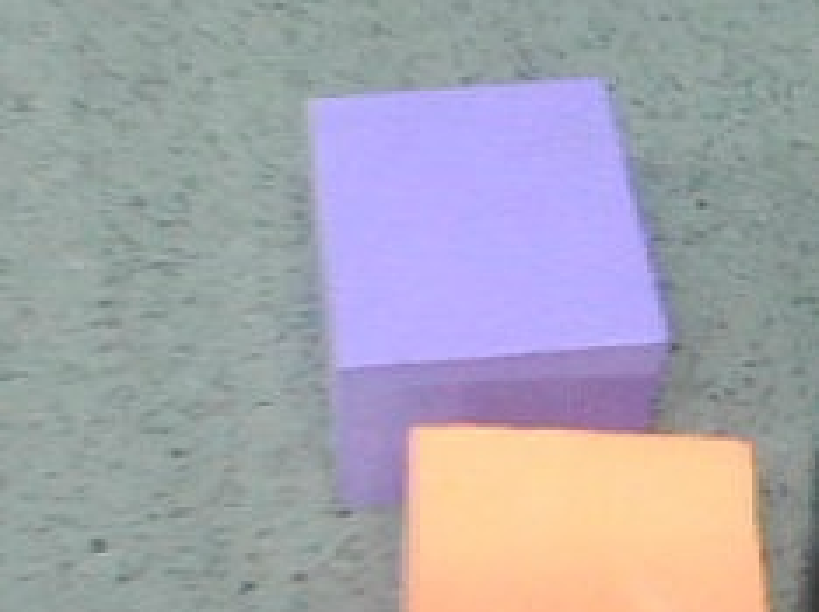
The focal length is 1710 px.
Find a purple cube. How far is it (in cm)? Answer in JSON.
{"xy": [491, 299], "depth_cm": 31.3}
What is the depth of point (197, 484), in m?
0.353
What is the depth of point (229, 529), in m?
0.347
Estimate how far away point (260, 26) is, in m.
0.429
